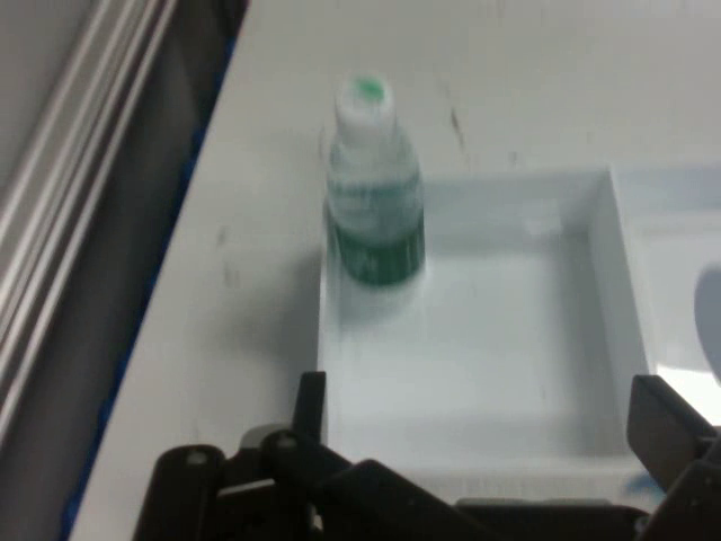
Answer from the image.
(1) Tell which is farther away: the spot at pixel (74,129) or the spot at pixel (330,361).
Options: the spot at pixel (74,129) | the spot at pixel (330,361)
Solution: the spot at pixel (74,129)
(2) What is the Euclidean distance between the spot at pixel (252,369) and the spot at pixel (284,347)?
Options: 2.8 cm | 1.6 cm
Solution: 2.8 cm
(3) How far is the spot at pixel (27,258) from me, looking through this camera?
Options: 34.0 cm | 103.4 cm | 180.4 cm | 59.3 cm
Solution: 59.3 cm
